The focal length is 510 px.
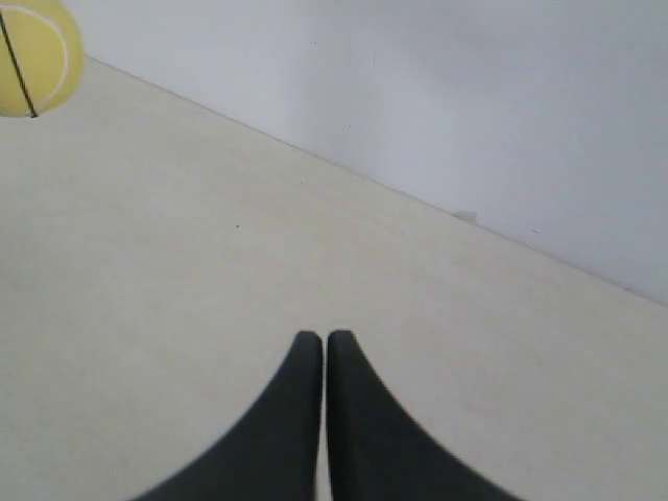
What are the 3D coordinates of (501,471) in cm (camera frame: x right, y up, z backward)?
(8.8, -12.6, -26.9)

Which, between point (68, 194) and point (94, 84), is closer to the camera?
point (68, 194)

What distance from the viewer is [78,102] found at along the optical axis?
598mm

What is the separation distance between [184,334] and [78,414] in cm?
7.2

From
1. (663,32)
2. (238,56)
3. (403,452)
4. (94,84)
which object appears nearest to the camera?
(403,452)

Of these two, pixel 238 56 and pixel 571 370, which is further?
pixel 238 56

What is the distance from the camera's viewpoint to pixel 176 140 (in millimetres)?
539

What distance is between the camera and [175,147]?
0.527 m

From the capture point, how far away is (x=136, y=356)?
311 millimetres

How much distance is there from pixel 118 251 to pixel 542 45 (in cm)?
33.5

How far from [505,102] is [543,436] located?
23.0 centimetres

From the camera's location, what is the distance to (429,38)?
1.298 ft

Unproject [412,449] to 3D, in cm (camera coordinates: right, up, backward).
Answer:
(1.1, -3.0, -7.1)

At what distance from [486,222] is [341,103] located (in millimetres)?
169

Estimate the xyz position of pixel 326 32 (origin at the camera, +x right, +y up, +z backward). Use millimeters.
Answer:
(-5, 170, -450)

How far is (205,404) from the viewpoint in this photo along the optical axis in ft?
0.948

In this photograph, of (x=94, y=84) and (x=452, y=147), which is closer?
(x=452, y=147)

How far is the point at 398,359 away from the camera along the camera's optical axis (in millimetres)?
325

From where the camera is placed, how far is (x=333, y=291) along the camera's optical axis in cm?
37.1

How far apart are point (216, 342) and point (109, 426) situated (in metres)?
0.075

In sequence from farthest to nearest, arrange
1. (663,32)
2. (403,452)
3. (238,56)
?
(238,56) → (663,32) → (403,452)

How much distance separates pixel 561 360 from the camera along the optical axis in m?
0.334

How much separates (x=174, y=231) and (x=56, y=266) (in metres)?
0.086
